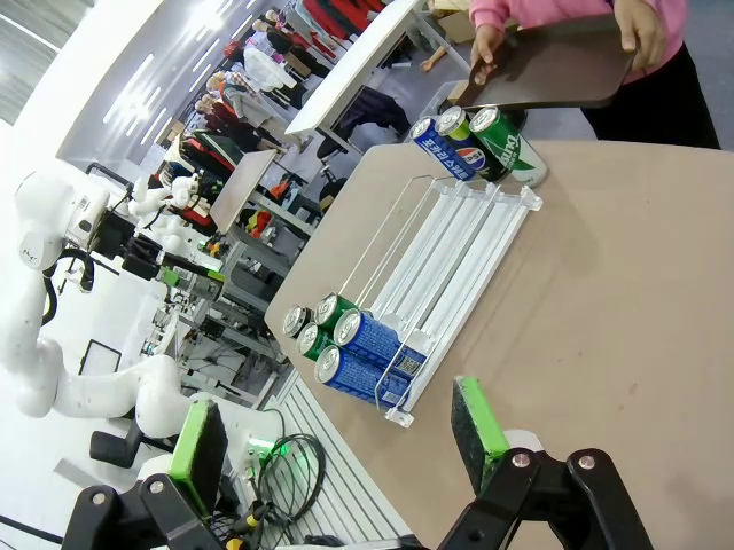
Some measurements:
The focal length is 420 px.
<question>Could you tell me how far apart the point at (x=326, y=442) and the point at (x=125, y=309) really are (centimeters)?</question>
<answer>Estimated: 253.7 centimeters.</answer>
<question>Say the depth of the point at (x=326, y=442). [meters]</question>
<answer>0.911 meters, roughly.</answer>
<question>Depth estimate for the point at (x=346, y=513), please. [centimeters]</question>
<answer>Estimated at 75.2 centimeters.</answer>
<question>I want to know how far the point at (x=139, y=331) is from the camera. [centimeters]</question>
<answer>258.2 centimeters or so.</answer>
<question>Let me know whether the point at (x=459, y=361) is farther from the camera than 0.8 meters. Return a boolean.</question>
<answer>False</answer>
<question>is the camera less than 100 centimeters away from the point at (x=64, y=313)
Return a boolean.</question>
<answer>False</answer>
